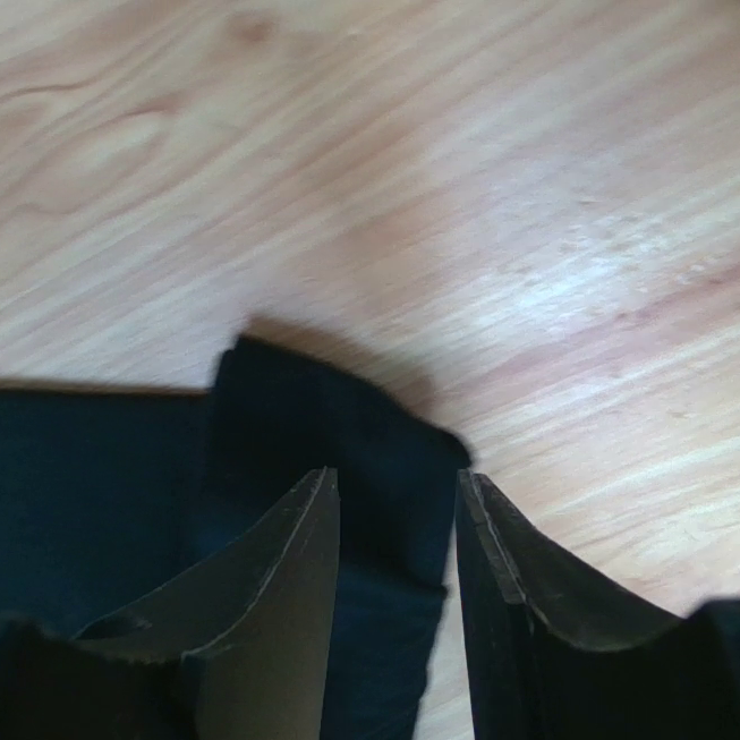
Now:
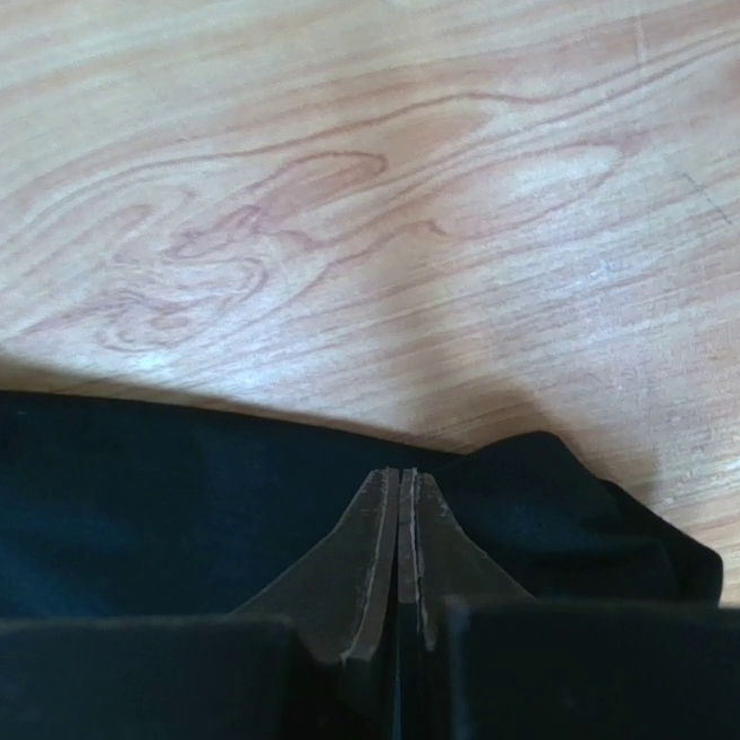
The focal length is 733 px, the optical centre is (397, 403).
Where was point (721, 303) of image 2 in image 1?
[299, 229]
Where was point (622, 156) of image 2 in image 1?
[167, 118]
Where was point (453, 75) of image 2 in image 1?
[5, 76]
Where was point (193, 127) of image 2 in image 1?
out of view
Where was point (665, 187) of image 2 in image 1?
[212, 137]
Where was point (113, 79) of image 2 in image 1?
out of view
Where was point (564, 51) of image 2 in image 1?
[87, 39]
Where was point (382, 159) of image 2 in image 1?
out of view
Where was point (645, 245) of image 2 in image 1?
[214, 190]
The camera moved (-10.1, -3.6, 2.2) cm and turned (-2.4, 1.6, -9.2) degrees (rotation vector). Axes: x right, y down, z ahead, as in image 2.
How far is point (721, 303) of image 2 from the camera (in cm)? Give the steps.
In image 1: (299, 229)
Lens distortion: small
With the camera's turn undone = (299, 229) rotated by (2.4, -1.6, 9.2) degrees = (309, 180)
Parallax in x = 309 - 721 = -412 px
Pixels from centre = 309 - 397 = -88 px
Depth = (focal length × move right - pixels from centre × move ahead) / parallax = (733 × (-10.1) - (-88) × 2.2) / (-412) = (-7403.3 - (-193.6)) / (-412) = -7209.7 / (-412) = 17.5 cm
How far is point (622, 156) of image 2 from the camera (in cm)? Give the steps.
In image 1: (167, 118)
Lens distortion: small
With the camera's turn undone = (167, 118) rotated by (2.4, -1.6, 9.2) degrees = (192, 44)
Parallax in x = 192 - 622 = -430 px
Pixels from centre = 192 - 397 = -205 px
Depth = (focal length × move right - pixels from centre × move ahead) / parallax = (733 × (-10.1) - (-205) × 2.2) / (-430) = (-7403.3 - (-451)) / (-430) = -6952.3 / (-430) = 16.2 cm
